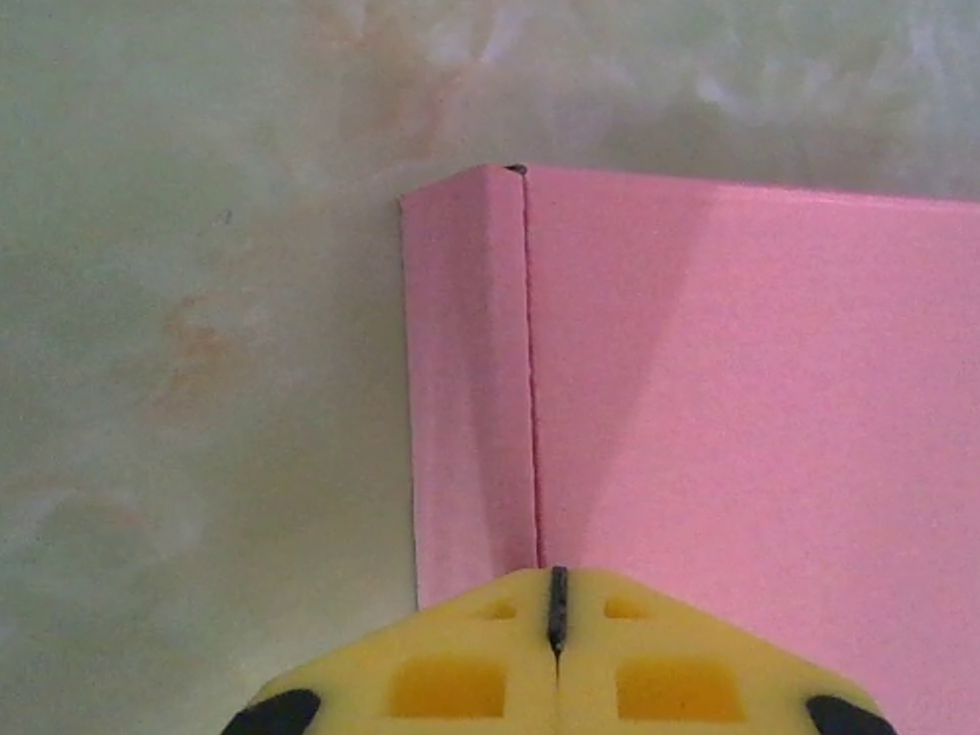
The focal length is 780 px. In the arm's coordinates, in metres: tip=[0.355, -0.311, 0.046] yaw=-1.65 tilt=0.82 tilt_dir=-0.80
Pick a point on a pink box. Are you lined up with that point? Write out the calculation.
Pink box: at (828, 420)
Going straight down, the gripper lands at: (550, 560)
Error right in the picture ≈ 0.054 m
Error up in the picture ≈ 0.016 m
Picture right, in the arm's axes = (cos(yaw), sin(yaw)) = (cos(-1.65), sin(-1.65)) = (-0.079, -0.997)
Picture up, in the arm's axes = (-sin(yaw), cos(yaw)) = (0.997, -0.079)
Move = error right × picture right + error up × picture up = 0.054 × (-0.079, -0.997) + 0.016 × (0.997, -0.079) = (0.012, -0.055) m
Goal = tip + move = (0.355, -0.311) + (0.012, -0.055) = (0.367, -0.366) m
Distance to move = √(0.012² + (-0.055)²) = 0.056 m
Lined up (within 0.02 m)? 0.056 ≥ 0.02, so no
